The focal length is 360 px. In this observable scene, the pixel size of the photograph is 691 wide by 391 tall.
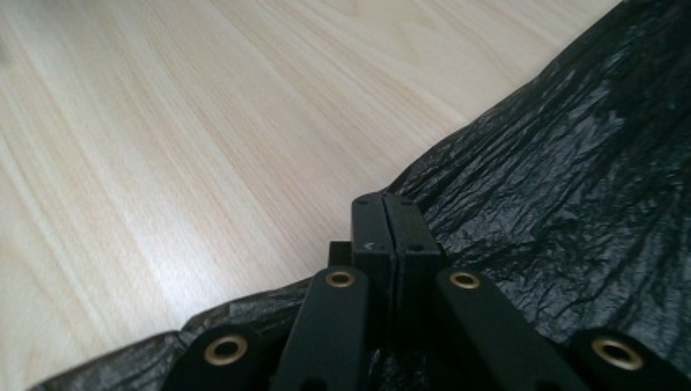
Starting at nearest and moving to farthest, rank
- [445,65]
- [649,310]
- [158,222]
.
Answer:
[649,310], [158,222], [445,65]

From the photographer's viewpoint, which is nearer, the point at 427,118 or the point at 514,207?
the point at 514,207

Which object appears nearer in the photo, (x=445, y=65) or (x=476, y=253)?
(x=476, y=253)

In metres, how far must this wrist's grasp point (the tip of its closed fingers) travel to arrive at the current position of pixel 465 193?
0.031

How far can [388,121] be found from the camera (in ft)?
0.460

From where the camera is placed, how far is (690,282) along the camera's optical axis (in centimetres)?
9.5

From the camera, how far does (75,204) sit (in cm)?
12.7

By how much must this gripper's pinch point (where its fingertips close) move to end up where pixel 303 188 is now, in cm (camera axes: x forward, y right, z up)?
(1.5, -2.4, 0.9)

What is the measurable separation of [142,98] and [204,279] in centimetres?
8.6

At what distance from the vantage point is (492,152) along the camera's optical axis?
0.123 m

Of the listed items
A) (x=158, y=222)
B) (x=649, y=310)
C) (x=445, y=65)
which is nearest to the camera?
(x=649, y=310)

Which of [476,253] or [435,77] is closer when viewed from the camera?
[476,253]

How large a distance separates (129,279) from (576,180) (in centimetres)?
15.2

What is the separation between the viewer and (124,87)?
0.151m

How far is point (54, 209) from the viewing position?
126mm

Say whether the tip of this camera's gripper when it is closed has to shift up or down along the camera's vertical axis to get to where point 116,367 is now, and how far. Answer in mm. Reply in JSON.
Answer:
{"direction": "down", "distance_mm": 34}

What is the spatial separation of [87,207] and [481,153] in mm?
141

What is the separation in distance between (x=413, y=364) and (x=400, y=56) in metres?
0.125

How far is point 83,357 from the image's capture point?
10.4 cm

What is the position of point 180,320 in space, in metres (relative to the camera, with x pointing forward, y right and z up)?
(0.102, -0.048, -0.036)

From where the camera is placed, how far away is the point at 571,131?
134 mm

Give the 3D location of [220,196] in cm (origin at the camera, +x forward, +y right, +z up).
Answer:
(12.7, -4.5, 0.0)

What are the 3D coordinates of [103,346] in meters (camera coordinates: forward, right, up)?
(0.106, -0.073, -0.045)

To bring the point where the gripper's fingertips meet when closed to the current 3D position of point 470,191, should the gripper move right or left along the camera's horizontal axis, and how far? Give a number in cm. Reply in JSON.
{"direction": "right", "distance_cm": 3.2}

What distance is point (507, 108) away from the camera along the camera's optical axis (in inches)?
5.28

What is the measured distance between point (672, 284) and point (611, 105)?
0.259ft

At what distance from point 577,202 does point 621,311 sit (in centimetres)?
3.6
